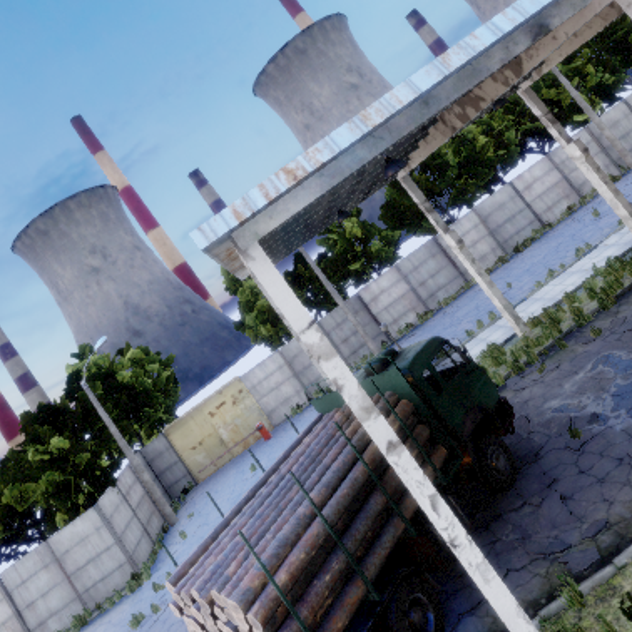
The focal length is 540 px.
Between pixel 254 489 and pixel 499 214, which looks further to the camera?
pixel 499 214

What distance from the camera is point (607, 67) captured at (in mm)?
37889

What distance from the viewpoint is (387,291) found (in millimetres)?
34635

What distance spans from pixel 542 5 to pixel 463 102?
22.1 feet

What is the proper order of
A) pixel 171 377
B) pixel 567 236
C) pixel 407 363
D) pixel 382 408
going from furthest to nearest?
pixel 171 377 > pixel 567 236 > pixel 407 363 > pixel 382 408

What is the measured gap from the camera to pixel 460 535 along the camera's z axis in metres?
8.00

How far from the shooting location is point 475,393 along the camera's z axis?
14.3 meters

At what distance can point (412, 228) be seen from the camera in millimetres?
36677

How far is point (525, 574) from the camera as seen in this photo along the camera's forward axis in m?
11.5

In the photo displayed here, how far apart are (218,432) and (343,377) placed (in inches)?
1090

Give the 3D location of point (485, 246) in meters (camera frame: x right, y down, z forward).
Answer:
(10.44, -4.60, 35.09)

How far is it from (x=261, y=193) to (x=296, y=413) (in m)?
28.0

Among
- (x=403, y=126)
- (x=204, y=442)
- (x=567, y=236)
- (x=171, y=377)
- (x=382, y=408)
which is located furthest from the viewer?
(x=171, y=377)

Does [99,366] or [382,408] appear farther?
[99,366]

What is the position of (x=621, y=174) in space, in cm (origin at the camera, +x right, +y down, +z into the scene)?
(1888, -914, 3551)

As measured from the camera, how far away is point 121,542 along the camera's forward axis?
82.6 feet

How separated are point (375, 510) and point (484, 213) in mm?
27898

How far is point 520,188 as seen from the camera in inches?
1388

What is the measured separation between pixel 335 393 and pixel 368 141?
320 inches

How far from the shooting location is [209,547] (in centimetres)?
1135

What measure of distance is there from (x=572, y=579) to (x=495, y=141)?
1285 inches

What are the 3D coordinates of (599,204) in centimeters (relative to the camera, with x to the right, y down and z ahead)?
(1604, -665, 3263)

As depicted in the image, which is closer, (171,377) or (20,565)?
(20,565)
